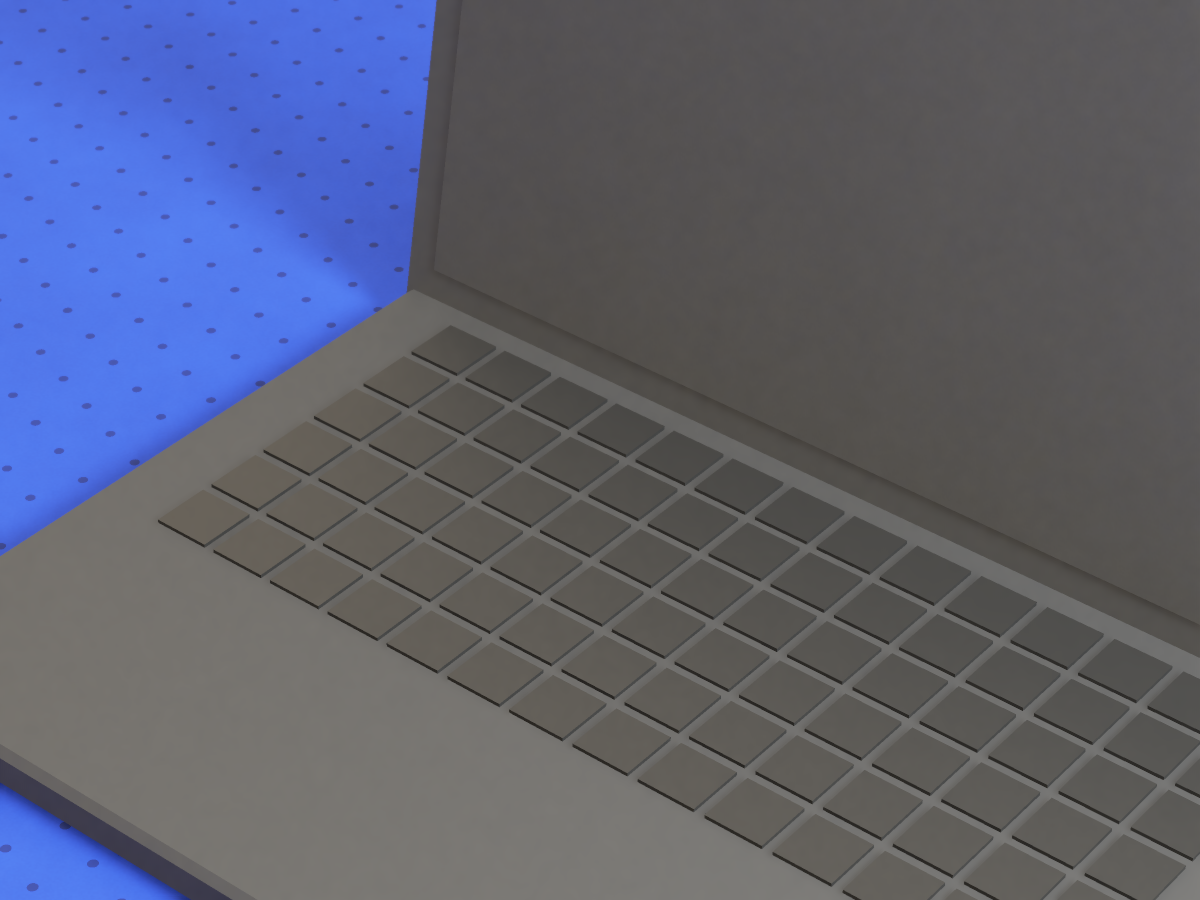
Question: Could you tell me how far apart the surface at (1022, 792) and the laptop @ (688, 491) really are?
[1] 13.5 cm [2] 39.6 cm [3] 23.1 cm
Answer: [1] 13.5 cm

Question: Determine whether the surface at (739, 870) is located at a distance greater than 110 cm from the camera.
[1] No [2] Yes
Answer: [1] No

Question: Depth reading at the laptop @ (688, 491)?
[1] 19.2 cm [2] 184.6 cm [3] 86.8 cm [4] 40.8 cm
Answer: [3] 86.8 cm

Question: How far off is the surface at (395, 670) from the surface at (202, 694)?
[1] 9.6 cm [2] 20.1 cm [3] 4.5 cm [4] 2.2 cm
Answer: [3] 4.5 cm

Question: Range to the surface at (1112, 74)?
[1] 154.0 cm [2] 78.1 cm
Answer: [2] 78.1 cm

Question: i need the depth for the surface at (806, 355)
[1] 86.2 cm [2] 135.8 cm
Answer: [1] 86.2 cm

